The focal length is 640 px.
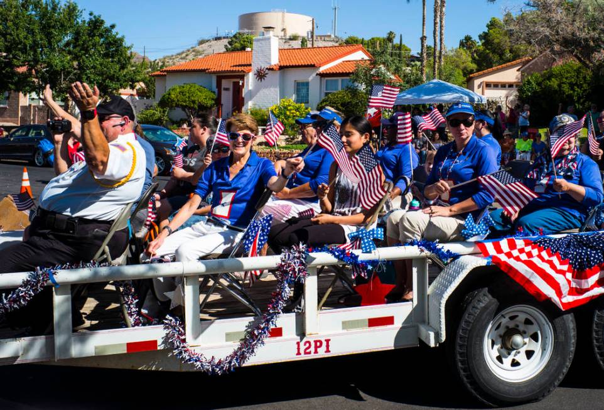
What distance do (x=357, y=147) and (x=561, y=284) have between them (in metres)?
2.02

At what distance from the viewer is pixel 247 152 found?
495 cm

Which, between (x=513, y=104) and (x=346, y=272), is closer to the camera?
(x=346, y=272)

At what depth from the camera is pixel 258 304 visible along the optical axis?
462cm

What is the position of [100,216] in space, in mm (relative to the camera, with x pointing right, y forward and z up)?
(-1229, 3869, -73)

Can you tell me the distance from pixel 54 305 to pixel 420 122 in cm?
395

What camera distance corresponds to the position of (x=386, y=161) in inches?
251

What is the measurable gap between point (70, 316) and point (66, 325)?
2.1 inches

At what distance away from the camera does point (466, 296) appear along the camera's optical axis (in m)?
3.94

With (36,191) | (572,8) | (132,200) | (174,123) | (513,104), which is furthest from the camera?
(174,123)

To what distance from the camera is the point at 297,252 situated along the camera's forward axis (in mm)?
3709

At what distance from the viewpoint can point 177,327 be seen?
353cm

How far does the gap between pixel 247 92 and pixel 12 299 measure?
3927 centimetres

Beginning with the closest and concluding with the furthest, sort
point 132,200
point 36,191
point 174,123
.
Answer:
point 132,200, point 36,191, point 174,123

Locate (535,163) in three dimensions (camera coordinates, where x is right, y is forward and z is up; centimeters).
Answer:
(178, 484, 32)

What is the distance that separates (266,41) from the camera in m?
40.8

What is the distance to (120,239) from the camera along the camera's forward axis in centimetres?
398

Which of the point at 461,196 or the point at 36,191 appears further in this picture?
the point at 36,191

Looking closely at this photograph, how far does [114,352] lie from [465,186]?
2.92 meters

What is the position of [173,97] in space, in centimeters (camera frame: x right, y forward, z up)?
(-810, 4009, 677)

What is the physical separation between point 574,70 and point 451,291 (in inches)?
1032

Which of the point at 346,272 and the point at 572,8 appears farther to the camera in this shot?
the point at 572,8

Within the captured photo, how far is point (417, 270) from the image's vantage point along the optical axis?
3.97 metres
